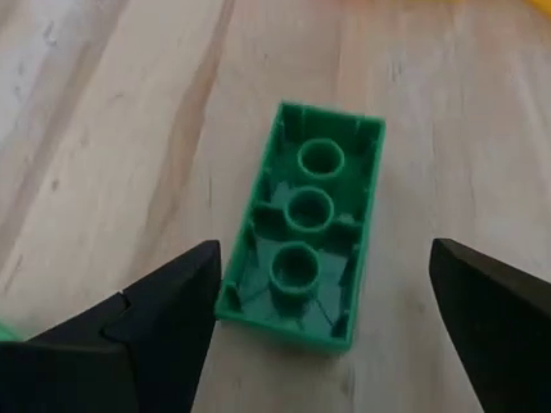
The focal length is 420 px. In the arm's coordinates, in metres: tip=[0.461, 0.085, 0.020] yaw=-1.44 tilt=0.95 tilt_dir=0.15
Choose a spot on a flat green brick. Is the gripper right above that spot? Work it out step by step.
Flat green brick: pixel (306, 227)
Going straight down, the gripper lands at: (324, 254)
Gap right in the picture ≈ -0.005 m
Gap up in the picture ≈ 0.008 m
Picture right, in the arm's axes = (cos(yaw), sin(yaw)) = (cos(-1.44), sin(-1.44)) = (0.130, -0.991)
Picture up, in the arm's axes = (-sin(yaw), cos(yaw)) = (0.991, 0.130)
Move = gap right × picture right + gap up × picture up = -0.005 × (0.130, -0.991) + 0.008 × (0.991, 0.130) = (0.007, 0.006) m
Target = tip + move = (0.461, 0.085) + (0.007, 0.006) = (0.468, 0.091) m
Length of the move = √(0.007² + 0.006²) = 0.009 m
Lined up (within 0.02 m)? 0.009 < 0.02, so yes
